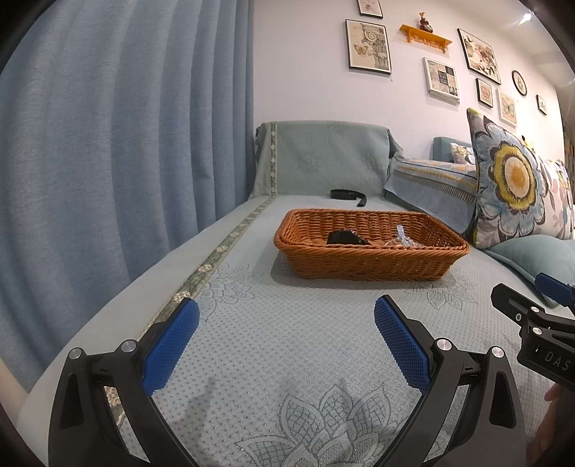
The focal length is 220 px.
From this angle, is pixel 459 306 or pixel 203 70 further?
pixel 203 70

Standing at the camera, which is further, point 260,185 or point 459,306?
point 260,185

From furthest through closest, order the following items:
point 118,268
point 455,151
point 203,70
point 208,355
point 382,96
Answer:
point 382,96
point 455,151
point 203,70
point 118,268
point 208,355

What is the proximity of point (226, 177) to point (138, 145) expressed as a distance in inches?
19.79

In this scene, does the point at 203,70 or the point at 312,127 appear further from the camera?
the point at 312,127

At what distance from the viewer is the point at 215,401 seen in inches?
5.12

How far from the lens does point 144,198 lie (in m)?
0.43

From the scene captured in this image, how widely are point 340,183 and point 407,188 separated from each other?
1.247ft

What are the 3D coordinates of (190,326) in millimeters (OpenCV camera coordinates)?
(-48, 44, 96)

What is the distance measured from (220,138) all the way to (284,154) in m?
0.46

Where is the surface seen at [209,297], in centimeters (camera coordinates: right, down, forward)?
(-10.2, 7.8, 27.0)

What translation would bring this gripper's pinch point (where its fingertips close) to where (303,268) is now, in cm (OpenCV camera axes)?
(2.3, 0.7, 16.7)

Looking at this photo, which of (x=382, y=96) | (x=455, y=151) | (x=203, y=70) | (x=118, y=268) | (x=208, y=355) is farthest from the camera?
(x=382, y=96)

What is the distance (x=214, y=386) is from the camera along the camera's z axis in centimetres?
14.4

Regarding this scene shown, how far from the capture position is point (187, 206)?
25.24 inches

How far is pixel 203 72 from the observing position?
58.9 centimetres

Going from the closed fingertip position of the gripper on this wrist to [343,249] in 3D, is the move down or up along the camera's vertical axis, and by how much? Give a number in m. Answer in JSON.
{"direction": "up", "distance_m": 0.021}

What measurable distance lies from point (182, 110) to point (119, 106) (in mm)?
247

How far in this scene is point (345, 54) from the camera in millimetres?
1075

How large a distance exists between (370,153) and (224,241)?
1.03 m

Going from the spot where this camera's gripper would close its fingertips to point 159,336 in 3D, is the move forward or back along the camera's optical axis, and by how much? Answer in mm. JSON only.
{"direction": "back", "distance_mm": 60}

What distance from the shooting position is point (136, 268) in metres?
0.43

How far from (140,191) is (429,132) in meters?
1.66

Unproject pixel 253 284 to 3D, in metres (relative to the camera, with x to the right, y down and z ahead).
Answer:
(-0.047, 0.065, 0.300)

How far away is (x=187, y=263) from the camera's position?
379 mm

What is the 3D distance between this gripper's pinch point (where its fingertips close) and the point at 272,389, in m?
0.09

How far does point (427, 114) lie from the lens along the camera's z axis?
1.14 m
